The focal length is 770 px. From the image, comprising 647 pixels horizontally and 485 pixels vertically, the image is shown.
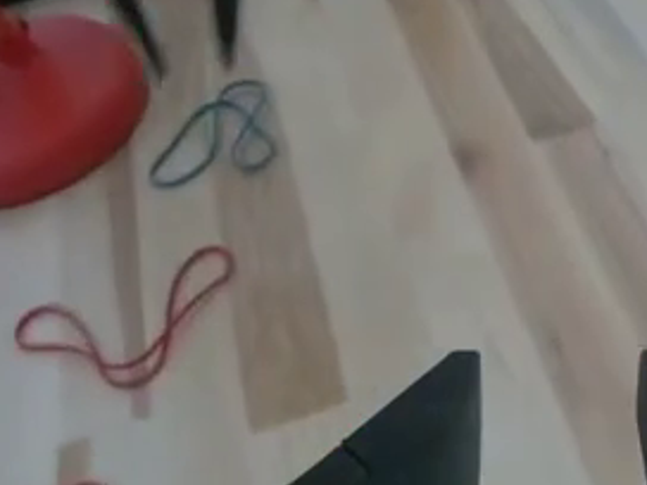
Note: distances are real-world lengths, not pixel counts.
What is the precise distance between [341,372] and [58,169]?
0.220 metres

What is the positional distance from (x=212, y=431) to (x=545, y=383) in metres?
0.151

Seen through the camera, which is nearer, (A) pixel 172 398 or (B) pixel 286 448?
(B) pixel 286 448

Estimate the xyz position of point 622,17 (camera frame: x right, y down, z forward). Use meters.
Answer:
(0.185, -0.141, 0.458)

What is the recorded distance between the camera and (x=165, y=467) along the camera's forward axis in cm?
36.3

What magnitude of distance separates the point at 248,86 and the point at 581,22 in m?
0.212

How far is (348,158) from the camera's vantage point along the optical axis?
1.464 ft

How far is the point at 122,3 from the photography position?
0.336 metres

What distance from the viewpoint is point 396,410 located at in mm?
85

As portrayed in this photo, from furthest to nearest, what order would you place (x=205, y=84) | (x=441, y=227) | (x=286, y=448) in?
(x=205, y=84), (x=441, y=227), (x=286, y=448)

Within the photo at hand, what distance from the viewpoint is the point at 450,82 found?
0.461 metres

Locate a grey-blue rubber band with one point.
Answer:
(220, 134)

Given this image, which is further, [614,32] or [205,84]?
[205,84]

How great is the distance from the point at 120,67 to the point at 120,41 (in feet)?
0.087

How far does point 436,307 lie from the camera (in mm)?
372

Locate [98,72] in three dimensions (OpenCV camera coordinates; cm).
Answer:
(-13.2, -10.3, 50.9)

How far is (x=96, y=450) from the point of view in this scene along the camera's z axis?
1.242 ft

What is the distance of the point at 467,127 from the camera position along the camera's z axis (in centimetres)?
43.7
